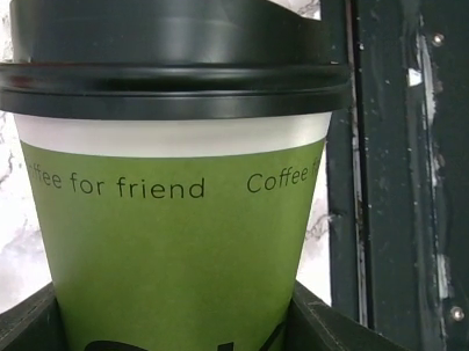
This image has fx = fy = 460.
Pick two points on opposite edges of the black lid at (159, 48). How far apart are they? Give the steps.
True size ≈ 6.7 cm
Edges: (12, 40), (326, 59)
Size in the image = sqrt((326 - 12)^2 + (59 - 40)^2) = 315 px
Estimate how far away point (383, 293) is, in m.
0.362
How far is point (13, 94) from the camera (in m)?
0.086
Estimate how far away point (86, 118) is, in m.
0.080
